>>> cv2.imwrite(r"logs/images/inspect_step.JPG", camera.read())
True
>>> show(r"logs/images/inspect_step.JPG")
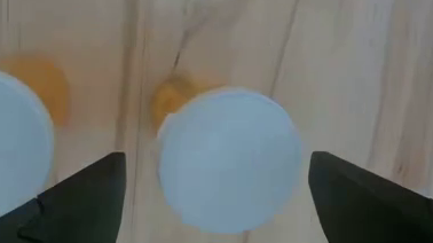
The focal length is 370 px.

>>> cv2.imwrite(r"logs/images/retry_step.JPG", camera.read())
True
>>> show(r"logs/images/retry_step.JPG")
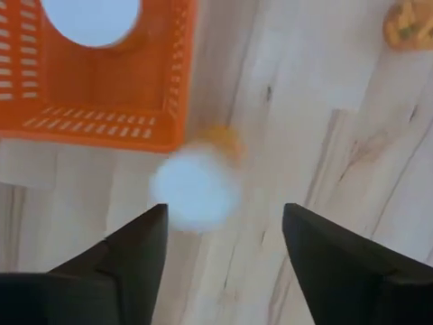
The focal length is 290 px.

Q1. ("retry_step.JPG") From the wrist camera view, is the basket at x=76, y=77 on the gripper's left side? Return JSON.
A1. {"estimate": true}

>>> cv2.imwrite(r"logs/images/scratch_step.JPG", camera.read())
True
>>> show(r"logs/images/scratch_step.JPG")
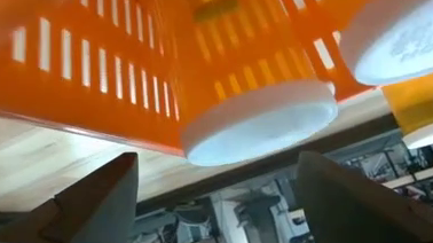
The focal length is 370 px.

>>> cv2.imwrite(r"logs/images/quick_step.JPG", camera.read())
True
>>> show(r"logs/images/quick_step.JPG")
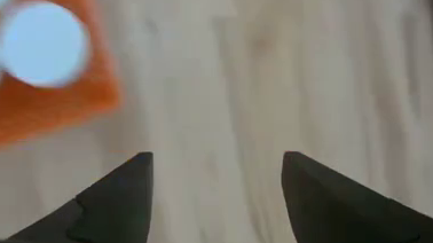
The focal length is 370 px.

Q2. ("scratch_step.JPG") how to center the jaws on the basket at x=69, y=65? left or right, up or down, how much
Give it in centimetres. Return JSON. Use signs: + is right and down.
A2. {"right_cm": -4, "down_cm": -3}

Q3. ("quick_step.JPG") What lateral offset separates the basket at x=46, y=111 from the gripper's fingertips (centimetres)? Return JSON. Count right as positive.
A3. {"right_cm": -9}

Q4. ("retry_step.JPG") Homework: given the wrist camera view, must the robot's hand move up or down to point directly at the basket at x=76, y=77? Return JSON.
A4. {"estimate": "up"}

